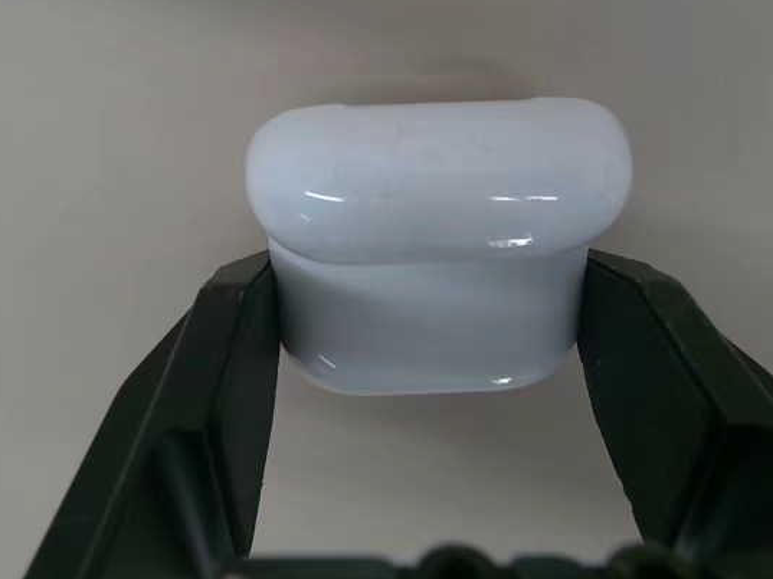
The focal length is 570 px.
* **width of the white case in scene:** 4.6 cm.
* **the white case distance from viewpoint:** 7.7 cm.
